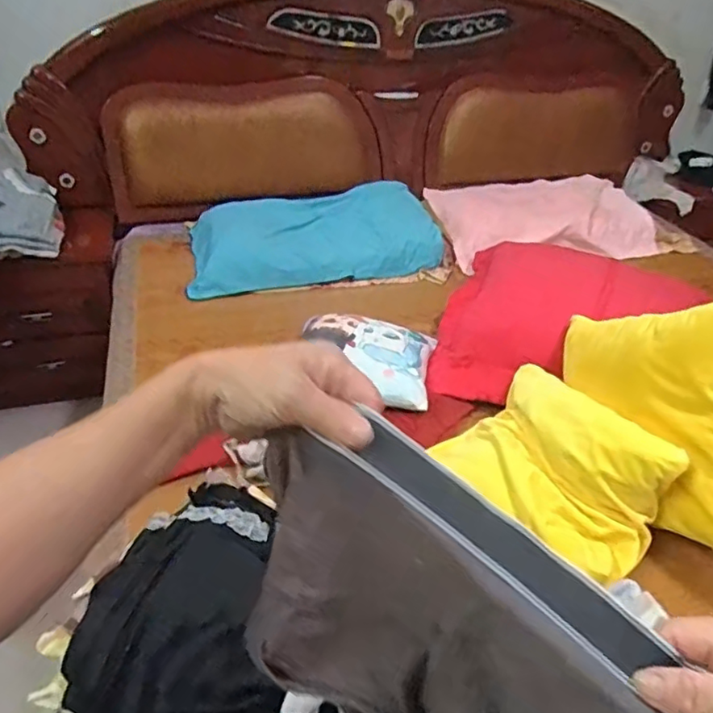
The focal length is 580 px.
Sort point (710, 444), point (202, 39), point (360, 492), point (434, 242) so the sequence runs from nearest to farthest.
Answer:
point (360, 492)
point (710, 444)
point (434, 242)
point (202, 39)

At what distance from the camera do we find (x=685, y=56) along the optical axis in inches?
81.24

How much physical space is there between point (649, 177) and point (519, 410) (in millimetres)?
1457

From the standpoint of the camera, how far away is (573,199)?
5.803 feet

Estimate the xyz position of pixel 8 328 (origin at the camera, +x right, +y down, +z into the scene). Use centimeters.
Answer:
(-91.1, -7.3, 153.0)

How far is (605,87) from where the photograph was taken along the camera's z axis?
193.7 cm

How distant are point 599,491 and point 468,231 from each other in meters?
1.039

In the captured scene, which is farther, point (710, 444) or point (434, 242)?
point (434, 242)

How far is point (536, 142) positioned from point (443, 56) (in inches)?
17.51

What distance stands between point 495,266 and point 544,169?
33.82 inches

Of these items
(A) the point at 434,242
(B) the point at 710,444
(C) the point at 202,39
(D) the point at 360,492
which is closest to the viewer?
(D) the point at 360,492

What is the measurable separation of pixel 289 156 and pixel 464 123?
1.848ft

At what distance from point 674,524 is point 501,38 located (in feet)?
5.160

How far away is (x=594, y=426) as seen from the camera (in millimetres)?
827

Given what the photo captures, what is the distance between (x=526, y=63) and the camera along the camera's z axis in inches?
72.81

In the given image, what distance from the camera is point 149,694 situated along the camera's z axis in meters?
0.611

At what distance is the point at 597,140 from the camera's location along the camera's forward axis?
6.650ft

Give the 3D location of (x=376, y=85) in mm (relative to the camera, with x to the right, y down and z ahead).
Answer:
(61, -839, 1813)

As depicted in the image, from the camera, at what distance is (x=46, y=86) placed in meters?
1.614

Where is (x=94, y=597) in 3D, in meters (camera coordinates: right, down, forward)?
(-0.315, 0.289, 0.703)

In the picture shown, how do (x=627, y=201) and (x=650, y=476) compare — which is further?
(x=627, y=201)

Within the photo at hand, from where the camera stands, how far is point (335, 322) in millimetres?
1193

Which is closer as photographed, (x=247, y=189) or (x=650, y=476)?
(x=650, y=476)
